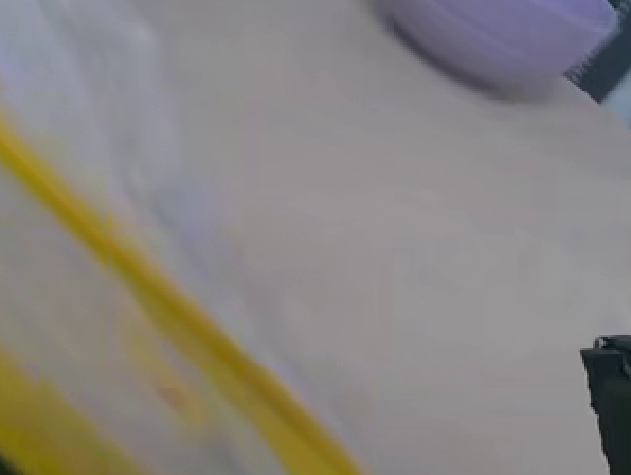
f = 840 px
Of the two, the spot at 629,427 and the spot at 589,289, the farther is the spot at 589,289.
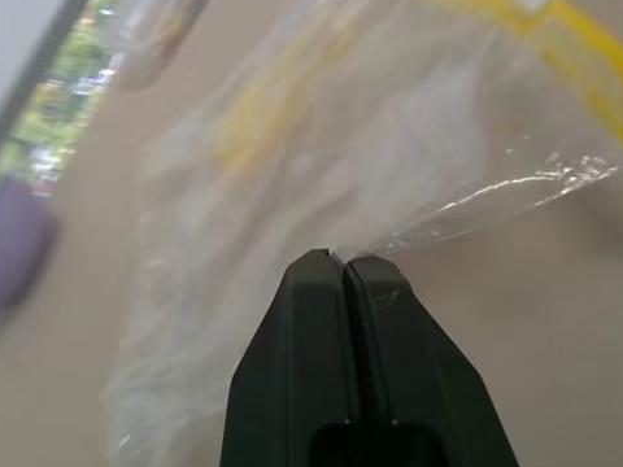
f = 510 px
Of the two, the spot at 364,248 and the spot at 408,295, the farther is the spot at 364,248.
